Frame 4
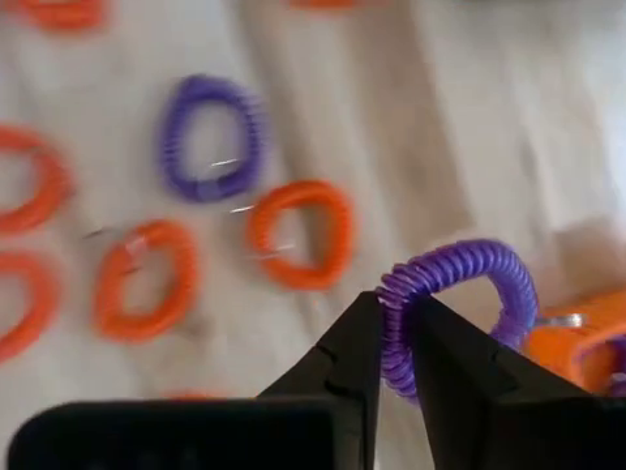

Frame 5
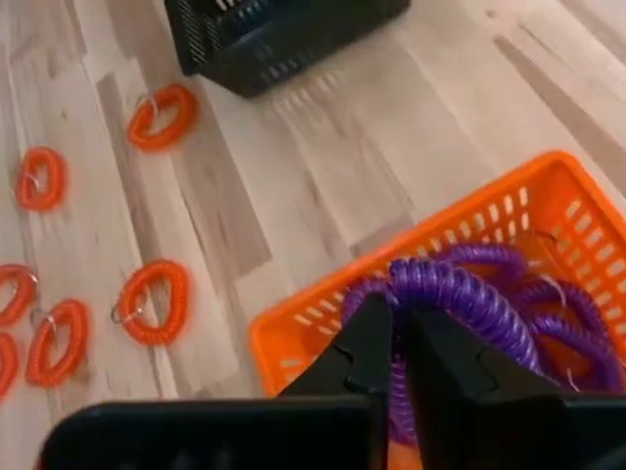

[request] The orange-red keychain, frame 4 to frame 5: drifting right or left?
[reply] left
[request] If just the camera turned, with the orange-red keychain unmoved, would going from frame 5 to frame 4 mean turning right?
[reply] no
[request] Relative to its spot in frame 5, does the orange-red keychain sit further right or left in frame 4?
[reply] right
